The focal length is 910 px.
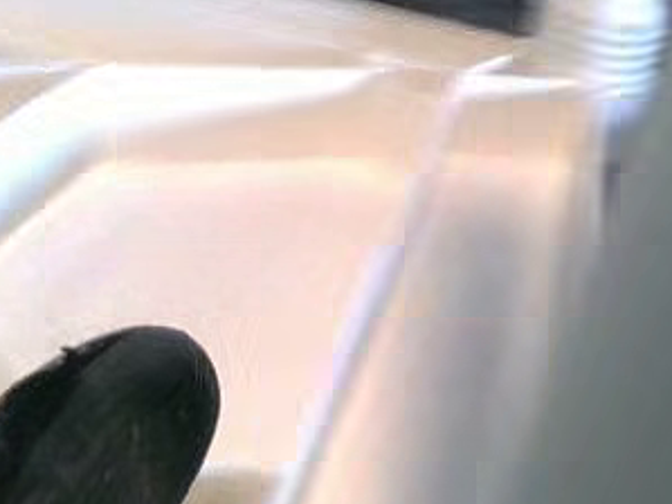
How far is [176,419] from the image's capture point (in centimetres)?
8.9

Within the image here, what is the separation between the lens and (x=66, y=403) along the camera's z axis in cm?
7.6

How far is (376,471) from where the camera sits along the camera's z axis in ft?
0.513

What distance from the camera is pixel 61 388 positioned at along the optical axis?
78 millimetres

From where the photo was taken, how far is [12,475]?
66mm

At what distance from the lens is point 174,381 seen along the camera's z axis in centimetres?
9.0

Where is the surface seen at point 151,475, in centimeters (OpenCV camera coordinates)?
(-1.7, 2.0, 8.4)

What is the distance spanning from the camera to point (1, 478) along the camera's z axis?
0.217 ft

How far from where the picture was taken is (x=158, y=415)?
3.39 inches

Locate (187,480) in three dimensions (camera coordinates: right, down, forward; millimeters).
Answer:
(-15, 23, 93)

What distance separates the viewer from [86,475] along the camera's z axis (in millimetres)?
72

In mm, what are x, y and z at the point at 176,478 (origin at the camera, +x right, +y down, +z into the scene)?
(-16, 22, 90)
